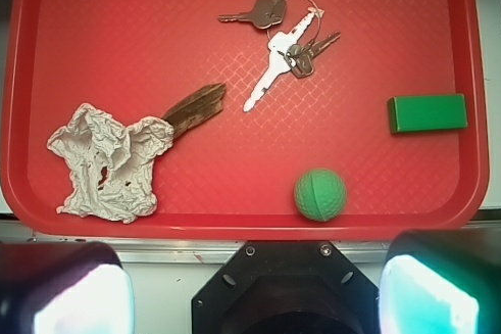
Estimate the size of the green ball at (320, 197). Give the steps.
Real size ≈ 4.1 cm
Edge pixels: (320, 169), (320, 222)
Apparent size = 222 − 169 = 53 px
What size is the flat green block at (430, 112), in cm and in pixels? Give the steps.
Real size ≈ 6.5 cm
Edge pixels: (389, 115), (467, 111)
Apparent size = √((467 − 389)² + (115 − 111)²) = 78 px
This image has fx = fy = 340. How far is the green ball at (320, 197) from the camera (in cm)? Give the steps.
Depth = focal length × real size / apparent size = 340 × 4.1 / 53 = 26.3 cm
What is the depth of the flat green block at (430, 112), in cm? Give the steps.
Depth = focal length × real size / apparent size = 340 × 6.5 / 78 = 28.3 cm
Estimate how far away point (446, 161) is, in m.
0.283
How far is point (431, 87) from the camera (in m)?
0.289
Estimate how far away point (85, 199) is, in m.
0.272
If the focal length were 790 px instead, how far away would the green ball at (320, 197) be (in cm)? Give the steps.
Depth = focal length × real size / apparent size = 790 × 4.1 / 53 = 61.1 cm
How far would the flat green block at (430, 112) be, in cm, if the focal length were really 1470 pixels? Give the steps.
Depth = focal length × real size / apparent size = 1470 × 6.5 / 78 = 122.5 cm
